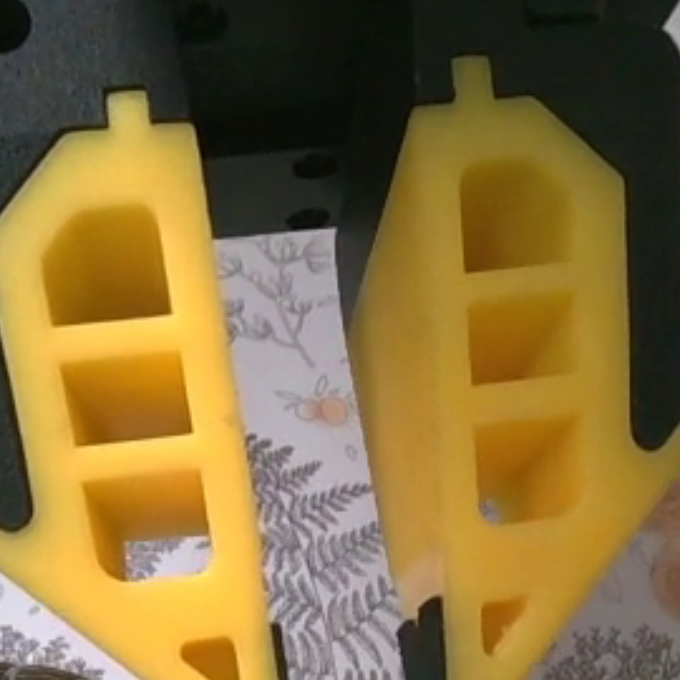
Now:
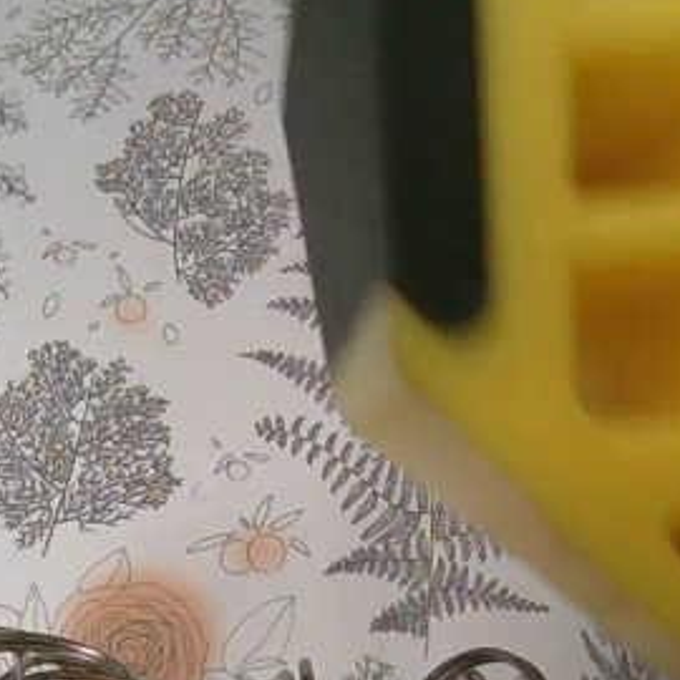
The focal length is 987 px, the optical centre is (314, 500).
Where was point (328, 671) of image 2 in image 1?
out of view
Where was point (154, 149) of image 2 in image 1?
hidden
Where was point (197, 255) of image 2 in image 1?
hidden
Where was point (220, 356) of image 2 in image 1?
hidden
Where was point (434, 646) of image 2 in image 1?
out of view
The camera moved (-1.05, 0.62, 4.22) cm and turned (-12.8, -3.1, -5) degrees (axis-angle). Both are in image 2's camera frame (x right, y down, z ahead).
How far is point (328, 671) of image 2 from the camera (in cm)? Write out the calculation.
Match in image 1: out of view, so can't triangulate
Depth by eye: about 25.6 cm
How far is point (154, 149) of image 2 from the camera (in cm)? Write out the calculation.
Match in image 1: hidden, so can't triangulate
Depth by eye: about 30.1 cm
